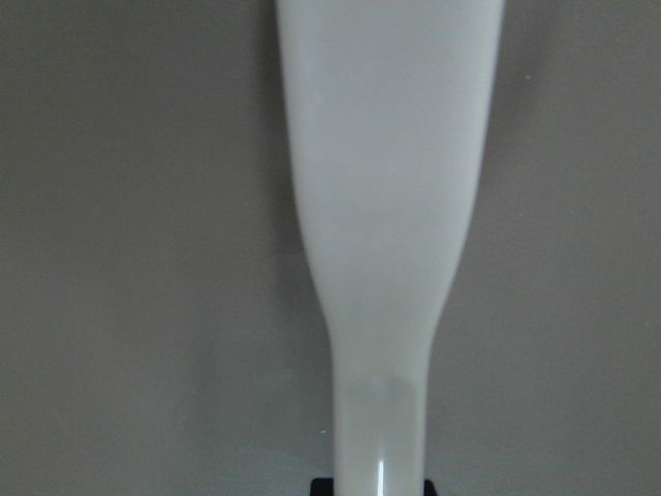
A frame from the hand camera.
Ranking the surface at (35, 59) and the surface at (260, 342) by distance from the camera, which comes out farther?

surface at (260, 342)

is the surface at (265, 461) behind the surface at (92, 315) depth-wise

Yes

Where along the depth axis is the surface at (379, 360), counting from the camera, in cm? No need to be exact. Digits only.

18

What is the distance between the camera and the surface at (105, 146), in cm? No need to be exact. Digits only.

20

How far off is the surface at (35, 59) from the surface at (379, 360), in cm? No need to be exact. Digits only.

18

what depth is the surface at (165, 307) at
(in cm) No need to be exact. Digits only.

23

